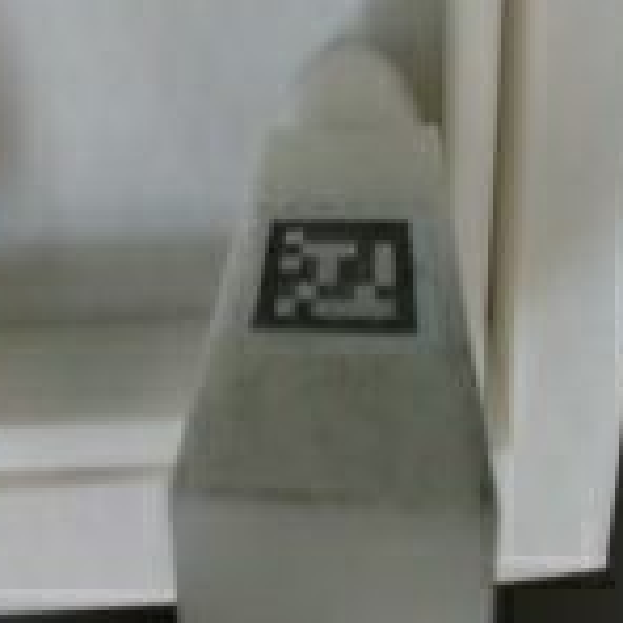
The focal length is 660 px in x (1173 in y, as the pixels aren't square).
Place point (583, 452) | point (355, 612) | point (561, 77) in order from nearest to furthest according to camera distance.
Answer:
1. point (355, 612)
2. point (561, 77)
3. point (583, 452)

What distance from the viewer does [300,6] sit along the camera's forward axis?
0.441 feet

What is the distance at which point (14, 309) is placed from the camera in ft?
0.512

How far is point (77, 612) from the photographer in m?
0.184

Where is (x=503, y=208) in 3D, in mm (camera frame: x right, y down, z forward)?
(34, -10, 119)

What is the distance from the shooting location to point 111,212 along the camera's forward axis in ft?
0.487

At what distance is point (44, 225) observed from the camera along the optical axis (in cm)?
15.0

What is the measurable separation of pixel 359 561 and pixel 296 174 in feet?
0.138

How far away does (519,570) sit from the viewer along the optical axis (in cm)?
14.0

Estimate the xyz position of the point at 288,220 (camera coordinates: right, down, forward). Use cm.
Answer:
(-0.3, -0.7, 8.8)

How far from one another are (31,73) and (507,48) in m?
0.096

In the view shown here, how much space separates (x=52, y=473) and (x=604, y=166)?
0.364 feet

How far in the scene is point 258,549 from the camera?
0.203 ft

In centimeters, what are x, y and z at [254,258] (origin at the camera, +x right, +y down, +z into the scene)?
(-0.7, -0.4, 8.3)

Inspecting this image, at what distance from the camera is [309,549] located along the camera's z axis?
6.2 cm

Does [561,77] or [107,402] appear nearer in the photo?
[561,77]

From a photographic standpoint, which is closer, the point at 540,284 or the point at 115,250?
the point at 540,284

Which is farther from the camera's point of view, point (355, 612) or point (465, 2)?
point (465, 2)

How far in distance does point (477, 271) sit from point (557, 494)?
3.3cm

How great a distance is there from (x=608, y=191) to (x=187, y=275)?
87 mm

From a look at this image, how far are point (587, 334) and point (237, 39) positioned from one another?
0.245ft

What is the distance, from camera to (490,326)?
0.127m

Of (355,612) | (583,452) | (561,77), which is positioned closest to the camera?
(355,612)
